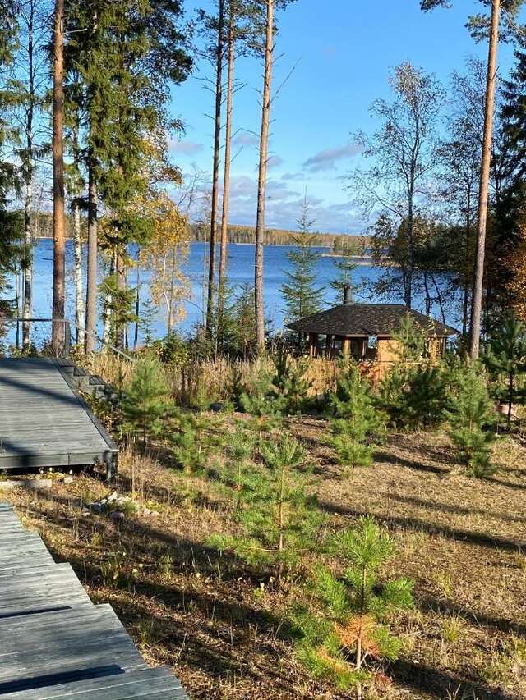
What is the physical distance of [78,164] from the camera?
63.7 feet

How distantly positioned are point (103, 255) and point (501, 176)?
19569mm

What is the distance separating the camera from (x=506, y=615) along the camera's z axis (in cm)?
509

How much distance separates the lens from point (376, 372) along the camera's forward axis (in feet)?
54.3

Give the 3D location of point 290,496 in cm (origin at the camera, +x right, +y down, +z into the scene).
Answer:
(22, 119, 535)

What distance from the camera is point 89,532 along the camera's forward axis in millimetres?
6789

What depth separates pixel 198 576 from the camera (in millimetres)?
5625

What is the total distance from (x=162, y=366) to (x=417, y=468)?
563cm

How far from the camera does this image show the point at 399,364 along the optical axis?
12.5 m

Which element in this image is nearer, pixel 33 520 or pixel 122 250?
pixel 33 520

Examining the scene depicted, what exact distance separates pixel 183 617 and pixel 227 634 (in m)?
0.44

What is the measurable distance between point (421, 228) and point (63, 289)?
21891 mm

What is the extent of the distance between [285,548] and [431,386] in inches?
255

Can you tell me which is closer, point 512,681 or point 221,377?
point 512,681

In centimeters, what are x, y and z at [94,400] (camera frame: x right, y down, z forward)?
(-291, 86, 1134)

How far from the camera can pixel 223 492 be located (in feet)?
19.9

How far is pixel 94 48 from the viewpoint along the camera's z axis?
18.6 m

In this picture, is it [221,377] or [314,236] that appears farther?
[314,236]

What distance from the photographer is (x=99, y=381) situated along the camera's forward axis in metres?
12.0

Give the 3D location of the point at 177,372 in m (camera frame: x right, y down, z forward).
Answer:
(-1.97, 0.51, 15.13)

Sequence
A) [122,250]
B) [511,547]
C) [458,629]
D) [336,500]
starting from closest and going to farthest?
[458,629], [511,547], [336,500], [122,250]

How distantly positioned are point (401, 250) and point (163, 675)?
32.7 metres

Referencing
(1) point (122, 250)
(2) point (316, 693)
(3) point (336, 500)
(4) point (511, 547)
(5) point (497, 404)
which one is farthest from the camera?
(1) point (122, 250)
